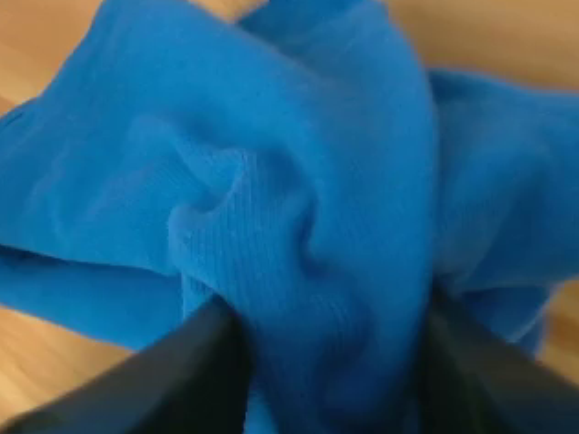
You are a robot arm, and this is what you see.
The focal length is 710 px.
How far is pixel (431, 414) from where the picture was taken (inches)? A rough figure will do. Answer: 4 in.
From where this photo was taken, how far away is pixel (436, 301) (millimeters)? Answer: 127 mm.
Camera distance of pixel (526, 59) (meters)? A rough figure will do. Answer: 0.38 m.
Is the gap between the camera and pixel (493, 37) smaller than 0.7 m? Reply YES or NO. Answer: YES.
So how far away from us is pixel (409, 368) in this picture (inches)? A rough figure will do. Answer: 5 in.
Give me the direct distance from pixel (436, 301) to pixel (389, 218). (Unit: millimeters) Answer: 17 mm.
